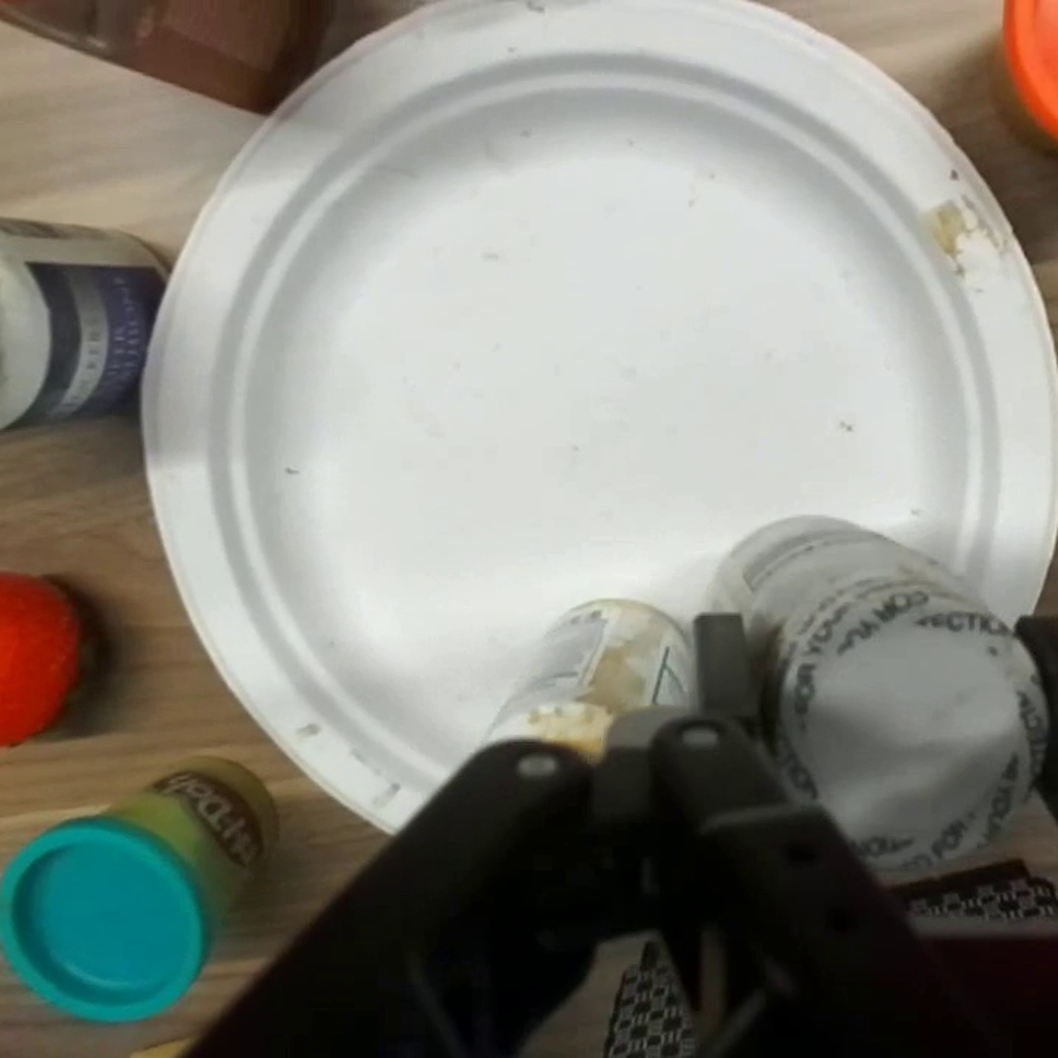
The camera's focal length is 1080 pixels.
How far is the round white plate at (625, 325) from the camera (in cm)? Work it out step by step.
Real size ≈ 21.4 cm
Opposite edges: (152, 502), (1007, 217)
Apparent size = √((1007 - 152)² + (502 - 217)²) = 901 px
Distance = focal length × real size / apparent size = 1080 × 21.4 / 901 = 25.7 cm
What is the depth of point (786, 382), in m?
0.266
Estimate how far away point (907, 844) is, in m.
0.153
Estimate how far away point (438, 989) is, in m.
0.089
